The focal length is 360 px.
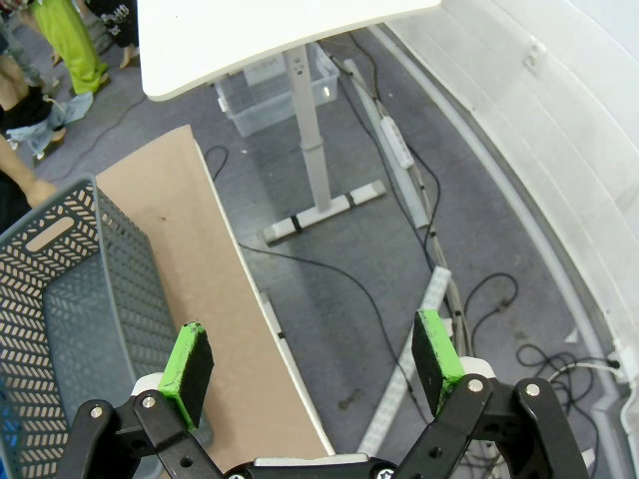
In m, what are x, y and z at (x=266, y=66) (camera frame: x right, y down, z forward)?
(-0.262, -0.907, 1.618)

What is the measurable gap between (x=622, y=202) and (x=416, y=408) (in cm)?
94.3

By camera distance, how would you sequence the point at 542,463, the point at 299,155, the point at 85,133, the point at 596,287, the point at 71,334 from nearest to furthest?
the point at 542,463, the point at 71,334, the point at 596,287, the point at 299,155, the point at 85,133

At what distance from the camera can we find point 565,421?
0.231 ft

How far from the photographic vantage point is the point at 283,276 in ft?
4.38

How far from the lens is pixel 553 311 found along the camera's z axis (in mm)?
1172

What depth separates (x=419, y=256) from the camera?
130.8cm

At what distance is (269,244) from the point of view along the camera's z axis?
1386 millimetres

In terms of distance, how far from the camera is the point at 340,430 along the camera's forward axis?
1.12 metres

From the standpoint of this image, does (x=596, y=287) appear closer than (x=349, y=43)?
Yes

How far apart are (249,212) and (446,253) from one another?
2.603 feet

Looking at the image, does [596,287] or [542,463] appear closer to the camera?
[542,463]

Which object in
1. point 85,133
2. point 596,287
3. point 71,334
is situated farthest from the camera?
point 85,133

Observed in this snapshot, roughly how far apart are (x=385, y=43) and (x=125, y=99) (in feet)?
5.08

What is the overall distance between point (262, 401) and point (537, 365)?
46.43 inches

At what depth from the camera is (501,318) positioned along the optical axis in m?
1.19

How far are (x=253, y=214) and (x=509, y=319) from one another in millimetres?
1073

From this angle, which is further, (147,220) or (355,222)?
(355,222)

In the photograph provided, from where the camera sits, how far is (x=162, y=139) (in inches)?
18.95

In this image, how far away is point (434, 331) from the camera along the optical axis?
0.374 ft

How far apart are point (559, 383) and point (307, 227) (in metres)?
1.15

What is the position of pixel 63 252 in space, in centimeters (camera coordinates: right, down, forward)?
(-32.9, 0.3, 38.6)

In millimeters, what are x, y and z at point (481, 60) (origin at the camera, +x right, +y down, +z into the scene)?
(628, -735, 1169)
